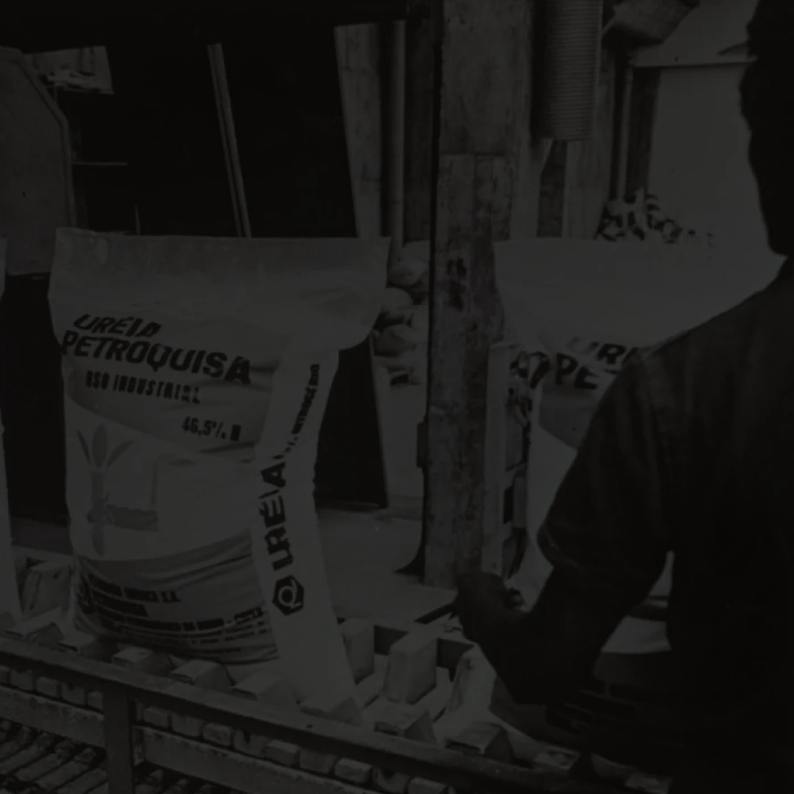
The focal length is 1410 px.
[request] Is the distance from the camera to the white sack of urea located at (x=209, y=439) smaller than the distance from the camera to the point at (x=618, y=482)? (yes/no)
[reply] No.
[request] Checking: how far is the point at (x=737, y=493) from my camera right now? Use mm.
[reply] 1700 mm.
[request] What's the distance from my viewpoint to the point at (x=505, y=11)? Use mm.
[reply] 3027 mm.
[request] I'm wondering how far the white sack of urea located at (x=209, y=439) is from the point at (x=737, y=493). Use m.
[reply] 1.000 m.
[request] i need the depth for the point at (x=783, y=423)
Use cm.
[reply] 166.9 cm.
